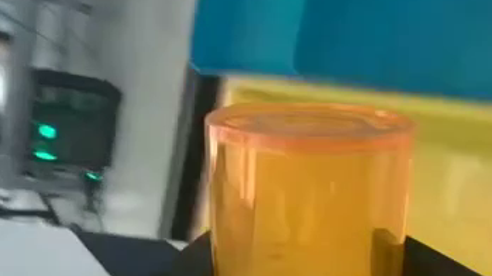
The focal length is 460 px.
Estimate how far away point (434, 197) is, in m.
0.192
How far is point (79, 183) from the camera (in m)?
2.585
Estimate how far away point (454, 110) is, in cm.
13.8
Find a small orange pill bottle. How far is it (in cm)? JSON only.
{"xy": [303, 249], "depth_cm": 7.8}
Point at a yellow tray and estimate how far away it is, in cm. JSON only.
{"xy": [488, 179], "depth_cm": 17.7}
